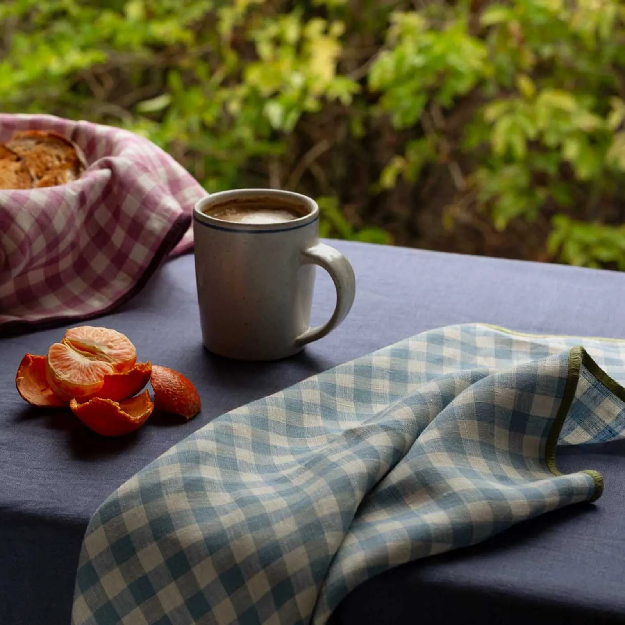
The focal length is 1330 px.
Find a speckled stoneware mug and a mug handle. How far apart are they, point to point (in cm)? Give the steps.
Speckled stoneware mug: pixel (263, 275), depth ≈ 87.6 cm
Mug handle: pixel (340, 283), depth ≈ 87.8 cm
Offset in the image plane ≈ 5.1 cm
Depth offset = 87.8 − 87.6 = 0.2 cm
Straight-line distance = √(offset in the image plane² + depth offset²) = √(5.1² + 0.2²) = 5.1 cm
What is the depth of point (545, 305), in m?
0.99
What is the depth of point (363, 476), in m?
0.73
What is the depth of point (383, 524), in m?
0.71
